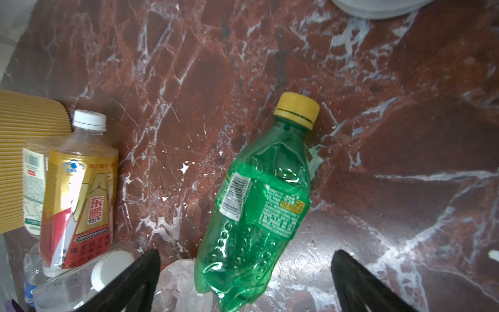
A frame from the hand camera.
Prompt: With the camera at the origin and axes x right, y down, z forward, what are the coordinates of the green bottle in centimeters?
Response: (1.5, 3.1, 13.4)

